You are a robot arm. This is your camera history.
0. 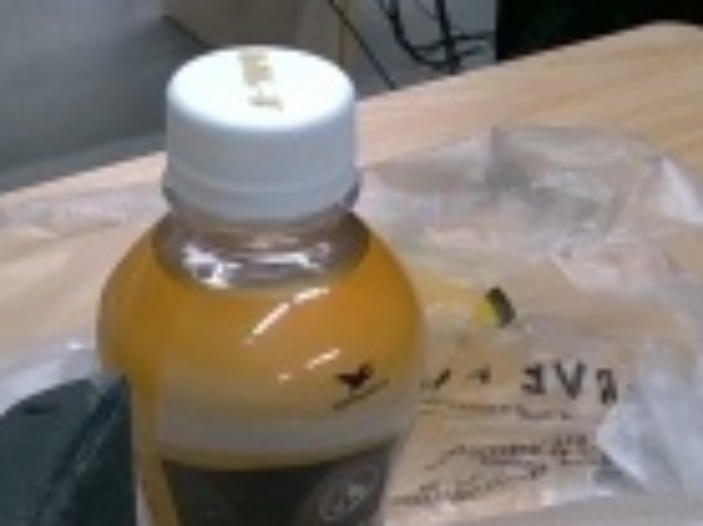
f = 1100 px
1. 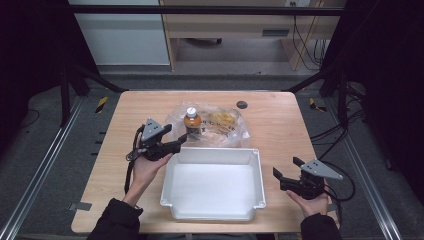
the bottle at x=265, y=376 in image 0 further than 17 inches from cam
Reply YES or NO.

NO

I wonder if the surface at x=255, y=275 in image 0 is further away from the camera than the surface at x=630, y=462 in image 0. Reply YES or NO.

NO

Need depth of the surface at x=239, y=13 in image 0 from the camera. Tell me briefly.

Close to 75.8 inches.

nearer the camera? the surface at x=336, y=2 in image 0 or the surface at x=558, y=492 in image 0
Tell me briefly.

The surface at x=558, y=492 in image 0 is nearer.

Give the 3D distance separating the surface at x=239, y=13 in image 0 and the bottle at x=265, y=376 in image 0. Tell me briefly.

approx 71.4 inches

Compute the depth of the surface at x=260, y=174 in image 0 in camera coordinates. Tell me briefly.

6.6 inches from the camera.

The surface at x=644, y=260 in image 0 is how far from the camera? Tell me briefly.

Its depth is about 13.0 inches.

